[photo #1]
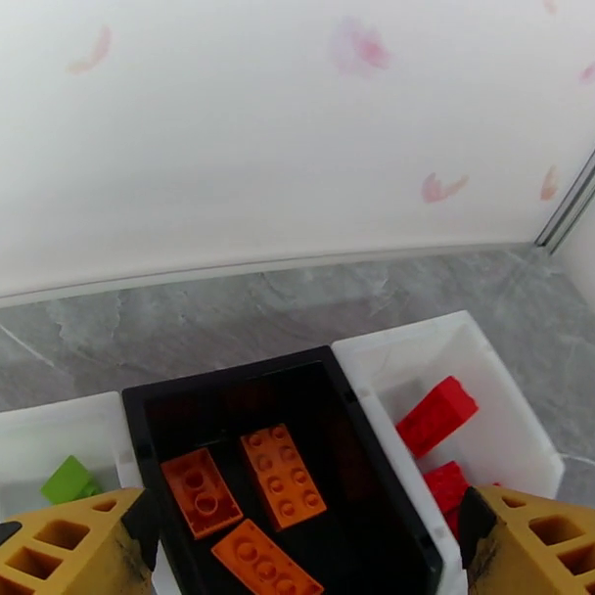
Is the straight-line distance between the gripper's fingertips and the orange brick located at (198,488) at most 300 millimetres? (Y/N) Y
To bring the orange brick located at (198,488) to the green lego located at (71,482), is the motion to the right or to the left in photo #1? left
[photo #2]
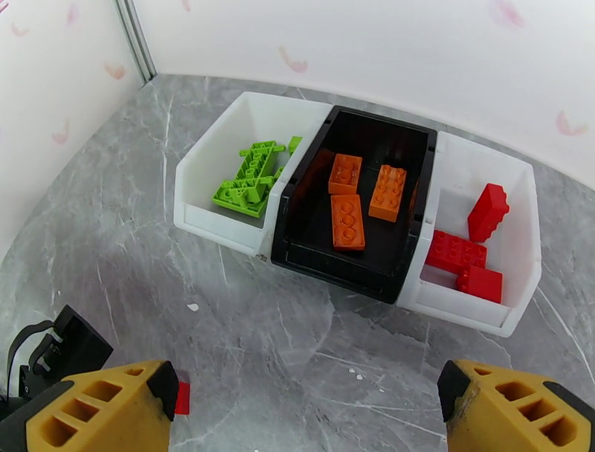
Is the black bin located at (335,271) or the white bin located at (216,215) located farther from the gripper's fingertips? the white bin
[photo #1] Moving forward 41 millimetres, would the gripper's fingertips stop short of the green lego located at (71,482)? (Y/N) Y
